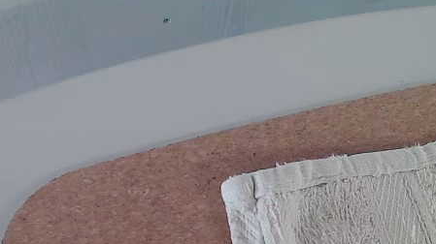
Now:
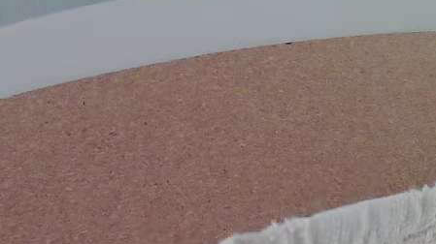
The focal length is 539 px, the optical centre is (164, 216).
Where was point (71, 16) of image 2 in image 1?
[219, 51]
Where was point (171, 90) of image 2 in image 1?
[346, 138]
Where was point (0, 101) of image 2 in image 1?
[153, 152]
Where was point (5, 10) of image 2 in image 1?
[91, 42]
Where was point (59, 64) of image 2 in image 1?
[217, 107]
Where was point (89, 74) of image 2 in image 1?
[254, 119]
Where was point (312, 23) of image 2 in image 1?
out of view
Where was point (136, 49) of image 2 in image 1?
[300, 90]
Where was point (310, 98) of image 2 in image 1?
out of view
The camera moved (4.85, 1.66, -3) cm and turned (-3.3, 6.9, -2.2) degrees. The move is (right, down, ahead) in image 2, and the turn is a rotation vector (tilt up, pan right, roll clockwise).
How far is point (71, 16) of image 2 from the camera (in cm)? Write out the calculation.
In image 1: (219, 51)
Lens distortion: too large to triangulate
Depth ~ 25.9 cm
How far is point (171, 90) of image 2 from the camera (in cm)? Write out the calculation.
In image 1: (346, 138)
Lens distortion: too large to triangulate
Depth ~ 24.7 cm
